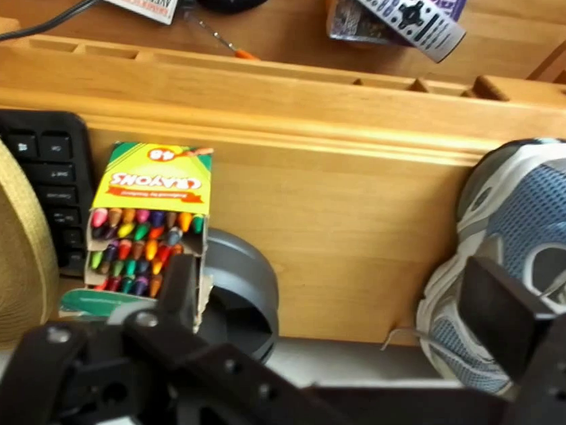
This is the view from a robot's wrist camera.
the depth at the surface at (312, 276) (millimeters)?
~465 mm
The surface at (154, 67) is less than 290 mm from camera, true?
no
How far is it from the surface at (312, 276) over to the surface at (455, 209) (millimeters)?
~137 mm
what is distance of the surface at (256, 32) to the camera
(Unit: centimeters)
~74.2 cm
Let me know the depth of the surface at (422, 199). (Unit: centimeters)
~42.4 cm
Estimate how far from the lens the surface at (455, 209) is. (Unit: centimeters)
~43.3 cm
